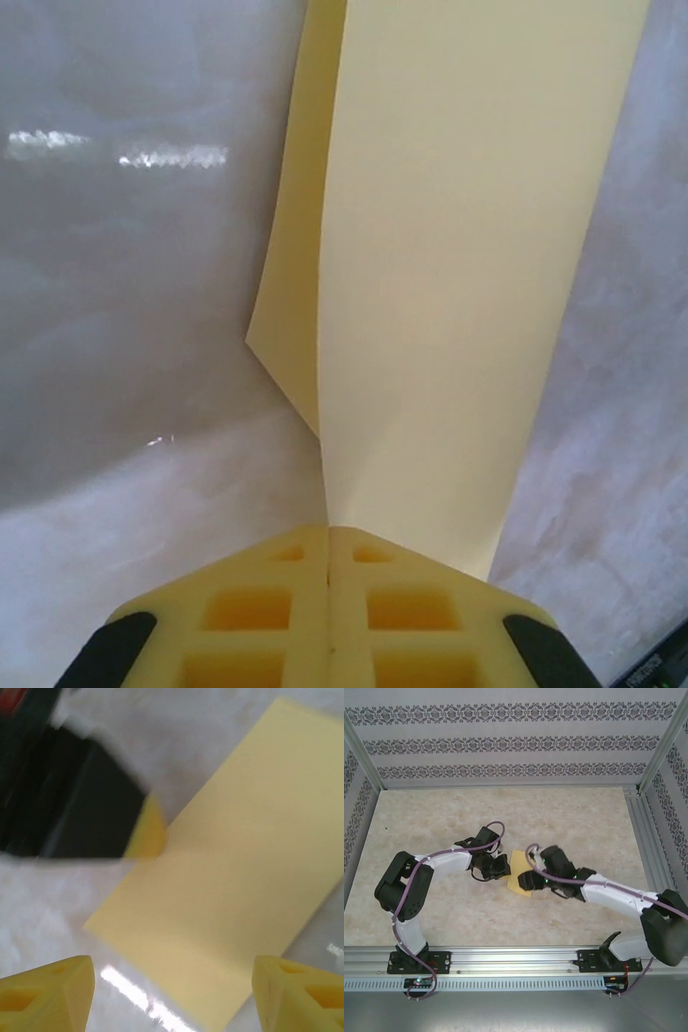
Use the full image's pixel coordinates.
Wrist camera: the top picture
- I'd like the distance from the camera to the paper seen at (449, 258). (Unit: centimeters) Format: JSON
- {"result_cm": 12.7}
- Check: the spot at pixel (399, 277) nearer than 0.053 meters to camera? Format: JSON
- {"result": false}
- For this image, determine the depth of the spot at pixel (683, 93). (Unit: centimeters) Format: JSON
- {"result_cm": 16.7}
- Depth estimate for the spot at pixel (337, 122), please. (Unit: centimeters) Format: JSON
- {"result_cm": 9.9}
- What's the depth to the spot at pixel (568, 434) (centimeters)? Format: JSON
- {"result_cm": 20.0}
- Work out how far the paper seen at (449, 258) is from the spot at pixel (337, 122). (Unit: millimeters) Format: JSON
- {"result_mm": 42}
